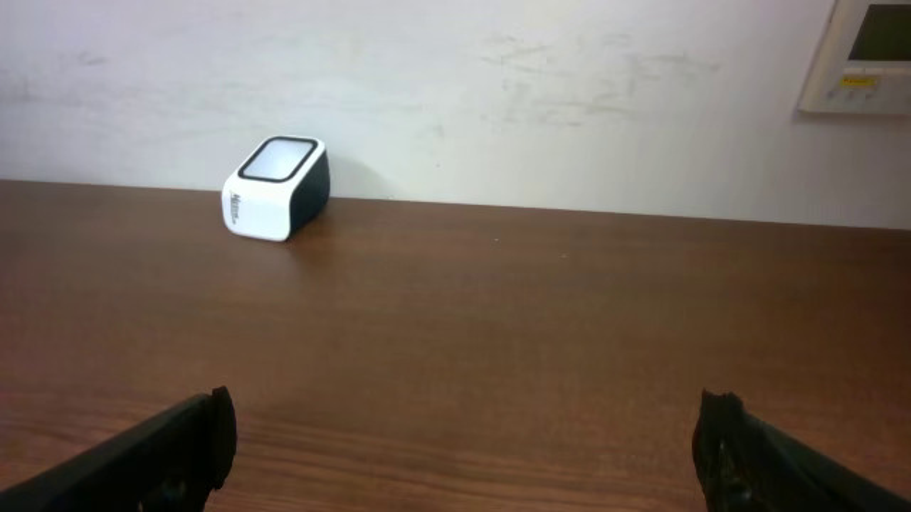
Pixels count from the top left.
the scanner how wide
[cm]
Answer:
~12.4 cm.
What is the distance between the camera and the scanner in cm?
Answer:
~50.8 cm.
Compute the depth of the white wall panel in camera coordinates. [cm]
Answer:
~48.6 cm.
